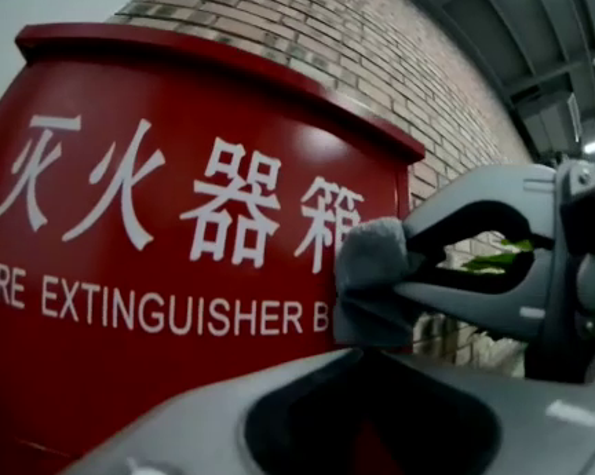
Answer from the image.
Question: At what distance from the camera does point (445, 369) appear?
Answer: approx. 5.6 cm

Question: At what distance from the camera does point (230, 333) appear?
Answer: approx. 9.9 cm

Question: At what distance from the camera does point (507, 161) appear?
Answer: approx. 95.2 cm

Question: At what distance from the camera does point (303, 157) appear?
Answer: approx. 13.0 cm

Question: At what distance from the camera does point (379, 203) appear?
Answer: approx. 14.8 cm

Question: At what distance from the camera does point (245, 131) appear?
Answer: approx. 11.9 cm

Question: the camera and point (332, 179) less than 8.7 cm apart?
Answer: no

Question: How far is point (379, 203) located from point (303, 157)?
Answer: approx. 6.6 cm

